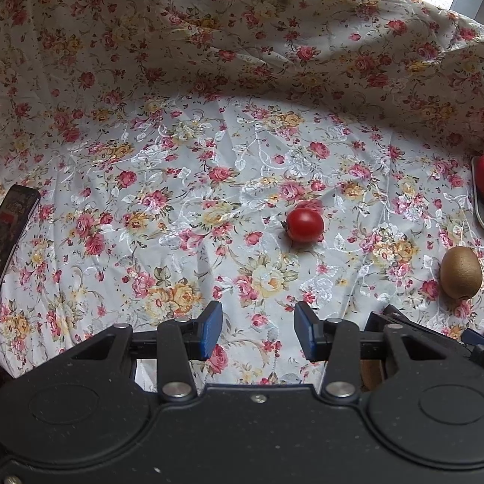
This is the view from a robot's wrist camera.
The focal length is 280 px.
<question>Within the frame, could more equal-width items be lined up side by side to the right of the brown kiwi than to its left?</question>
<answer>no</answer>
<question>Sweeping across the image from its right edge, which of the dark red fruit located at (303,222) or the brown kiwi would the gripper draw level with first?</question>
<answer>the brown kiwi</answer>
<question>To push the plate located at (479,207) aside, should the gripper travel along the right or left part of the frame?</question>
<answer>right</answer>
